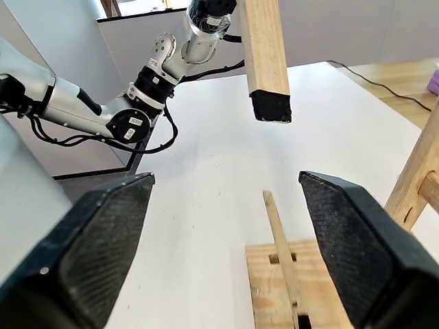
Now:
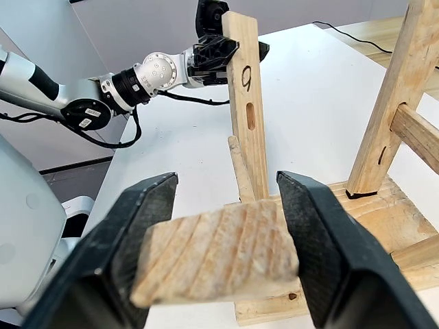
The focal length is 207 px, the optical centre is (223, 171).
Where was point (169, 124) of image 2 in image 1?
[187, 151]
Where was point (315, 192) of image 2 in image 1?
on the gripper
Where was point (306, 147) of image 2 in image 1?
hidden
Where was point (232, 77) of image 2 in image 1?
moved
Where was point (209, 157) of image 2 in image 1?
[227, 189]
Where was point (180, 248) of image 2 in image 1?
out of view
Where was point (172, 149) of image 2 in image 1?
[190, 177]
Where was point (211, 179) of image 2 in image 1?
[229, 213]
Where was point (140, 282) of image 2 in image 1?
moved
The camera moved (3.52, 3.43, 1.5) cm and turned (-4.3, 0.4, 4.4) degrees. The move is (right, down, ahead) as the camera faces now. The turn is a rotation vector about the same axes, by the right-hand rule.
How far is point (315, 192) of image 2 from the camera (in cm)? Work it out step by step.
Same point in image 1: it moves with the camera, so can't triangulate
Depth ≈ 6.8 cm
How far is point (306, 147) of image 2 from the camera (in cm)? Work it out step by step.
Same point in image 1: hidden, so can't triangulate
Depth ≈ 39.4 cm
